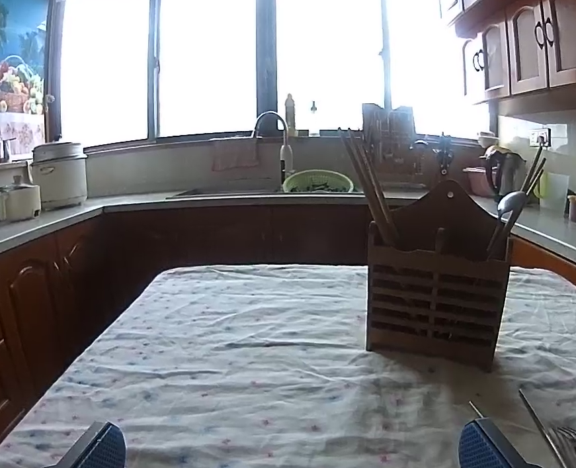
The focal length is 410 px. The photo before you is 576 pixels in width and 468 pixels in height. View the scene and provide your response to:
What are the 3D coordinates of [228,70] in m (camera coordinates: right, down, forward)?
(-0.334, -0.949, 2.207)

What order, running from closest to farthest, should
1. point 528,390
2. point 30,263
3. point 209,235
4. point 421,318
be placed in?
point 528,390, point 421,318, point 30,263, point 209,235

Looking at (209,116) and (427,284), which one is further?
(209,116)

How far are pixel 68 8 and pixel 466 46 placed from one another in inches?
94.34

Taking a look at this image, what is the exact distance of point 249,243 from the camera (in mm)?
1588

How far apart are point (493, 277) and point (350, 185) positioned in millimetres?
1463

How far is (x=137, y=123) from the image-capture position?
7.408ft

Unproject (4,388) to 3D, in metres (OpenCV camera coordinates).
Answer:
(-0.806, 0.395, 0.887)

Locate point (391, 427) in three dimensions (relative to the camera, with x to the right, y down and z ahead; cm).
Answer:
(8.2, 14.8, 28.5)

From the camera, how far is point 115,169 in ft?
7.02

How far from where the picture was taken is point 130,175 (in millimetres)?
2137

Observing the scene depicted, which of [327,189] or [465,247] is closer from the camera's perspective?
[465,247]

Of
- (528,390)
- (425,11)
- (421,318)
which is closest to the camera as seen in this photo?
(528,390)

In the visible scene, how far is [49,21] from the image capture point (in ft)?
6.68

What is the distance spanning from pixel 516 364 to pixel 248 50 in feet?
7.28

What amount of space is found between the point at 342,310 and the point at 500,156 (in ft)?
4.53

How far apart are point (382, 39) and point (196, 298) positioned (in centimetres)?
208.8

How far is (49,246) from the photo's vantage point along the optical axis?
1.20m

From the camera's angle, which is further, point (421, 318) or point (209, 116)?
point (209, 116)

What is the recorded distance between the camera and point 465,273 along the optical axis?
1.204ft

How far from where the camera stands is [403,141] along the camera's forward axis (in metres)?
1.87

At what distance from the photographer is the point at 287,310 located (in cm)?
53.9

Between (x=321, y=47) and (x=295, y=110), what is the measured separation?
0.47m
